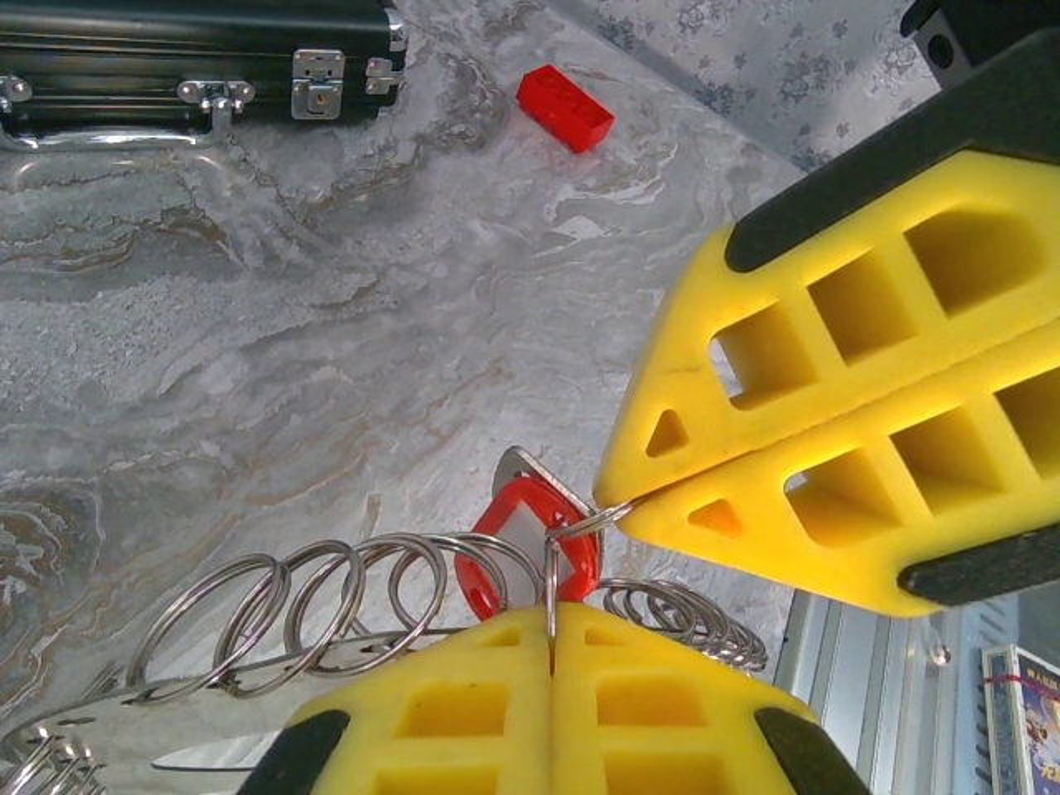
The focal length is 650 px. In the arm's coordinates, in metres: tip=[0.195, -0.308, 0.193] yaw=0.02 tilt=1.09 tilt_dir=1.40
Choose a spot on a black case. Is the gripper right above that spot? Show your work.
Black case: at (83, 62)
Spot straight below the gripper: (380, 764)
Offset right in the image: about -0.179 m
Offset up in the image: about 0.264 m
Image right, in the arm's axes = (cos(yaw), sin(yaw)) = (cos(0.02), sin(0.02)) = (1.000, 0.020)
Image up, in the arm's axes = (-sin(yaw), cos(yaw)) = (-0.020, 1.000)
Move = offset right * image right + offset up * image up = -0.179 * (1.000, 0.020) + 0.264 * (-0.020, 1.000) = (-0.184, 0.260) m
New position = tip + move = (0.195, -0.308) + (-0.184, 0.260) = (0.011, -0.048) m
Length of the move = sqrt((-0.184)^2 + 0.260^2) = 0.319 m
Lined up (within 0.02 m)? 0.319 >= 0.02, so no
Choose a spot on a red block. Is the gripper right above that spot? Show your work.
Red block: at (550, 98)
Spot straight below the gripper: (380, 764)
Offset right in the image: about 0.054 m
Offset up in the image: about 0.403 m
Image right, in the arm's axes = (cos(yaw), sin(yaw)) = (cos(0.02), sin(0.02)) = (1.000, 0.020)
Image up, in the arm's axes = (-sin(yaw), cos(yaw)) = (-0.020, 1.000)
Move = offset right * image right + offset up * image up = 0.054 * (1.000, 0.020) + 0.403 * (-0.020, 1.000) = (0.046, 0.404) m
New position = tip + move = (0.195, -0.308) + (0.046, 0.404) = (0.241, 0.096) m
Length of the move = sqrt(0.046^2 + 0.404^2) = 0.407 m
Lined up (within 0.02 m)? 0.407 >= 0.02, so no
